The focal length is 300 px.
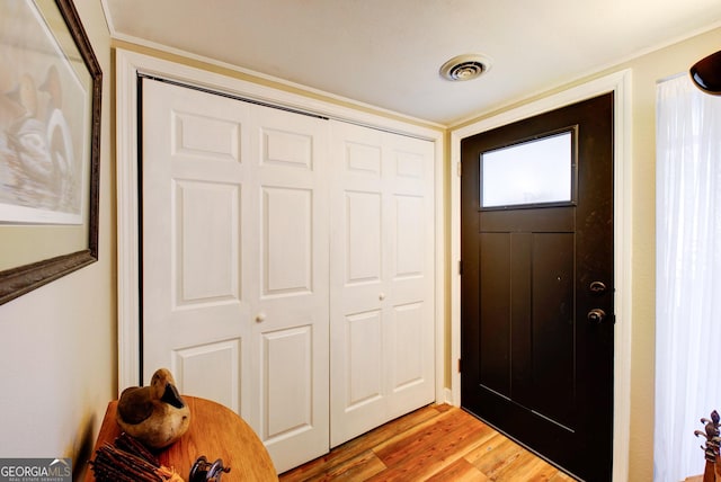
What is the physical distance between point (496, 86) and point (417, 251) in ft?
3.80

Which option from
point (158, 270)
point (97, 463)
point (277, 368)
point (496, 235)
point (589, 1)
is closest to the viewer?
point (97, 463)

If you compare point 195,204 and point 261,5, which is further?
point 195,204

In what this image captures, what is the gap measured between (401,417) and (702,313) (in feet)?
5.82

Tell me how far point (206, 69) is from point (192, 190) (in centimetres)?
61

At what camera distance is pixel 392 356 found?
2.14 m

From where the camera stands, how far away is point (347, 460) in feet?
5.85

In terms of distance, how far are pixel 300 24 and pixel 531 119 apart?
4.71ft

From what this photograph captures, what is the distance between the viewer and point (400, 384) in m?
2.18

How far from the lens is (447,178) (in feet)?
7.73

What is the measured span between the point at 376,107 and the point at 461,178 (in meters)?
0.82

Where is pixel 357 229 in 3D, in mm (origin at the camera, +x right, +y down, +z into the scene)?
(-18, -77, 1952)

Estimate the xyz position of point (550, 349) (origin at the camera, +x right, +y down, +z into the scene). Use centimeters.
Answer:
(111, 63, 174)

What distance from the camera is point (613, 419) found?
1.49 m

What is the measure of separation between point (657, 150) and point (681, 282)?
1.97 feet

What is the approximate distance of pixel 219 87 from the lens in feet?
4.86

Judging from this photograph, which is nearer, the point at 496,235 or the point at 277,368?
the point at 277,368

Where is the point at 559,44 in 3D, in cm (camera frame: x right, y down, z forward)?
(90, -89, 135)

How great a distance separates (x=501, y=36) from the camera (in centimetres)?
129

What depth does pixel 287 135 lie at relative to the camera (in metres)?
1.68

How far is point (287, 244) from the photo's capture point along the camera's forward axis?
5.55 feet

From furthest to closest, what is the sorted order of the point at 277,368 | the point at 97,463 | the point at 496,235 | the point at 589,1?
the point at 496,235 → the point at 277,368 → the point at 589,1 → the point at 97,463

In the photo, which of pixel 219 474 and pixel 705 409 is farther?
pixel 705 409
